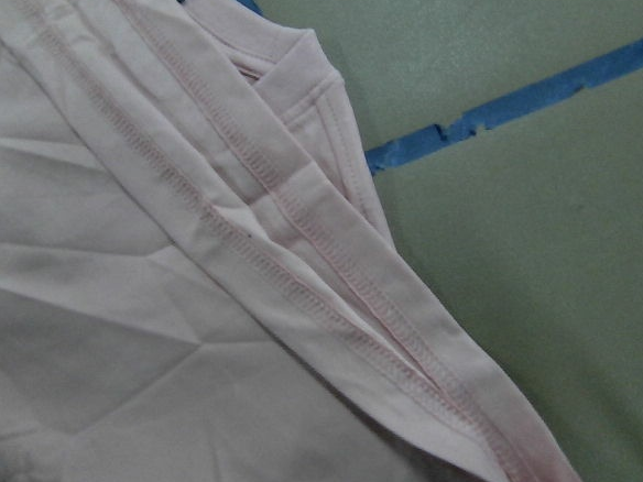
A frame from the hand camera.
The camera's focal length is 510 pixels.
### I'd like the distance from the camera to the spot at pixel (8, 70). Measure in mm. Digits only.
212

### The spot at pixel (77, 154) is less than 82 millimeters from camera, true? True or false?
false

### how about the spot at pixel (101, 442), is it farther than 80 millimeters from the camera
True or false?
true

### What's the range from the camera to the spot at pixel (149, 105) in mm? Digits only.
199

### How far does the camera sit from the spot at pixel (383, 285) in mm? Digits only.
178

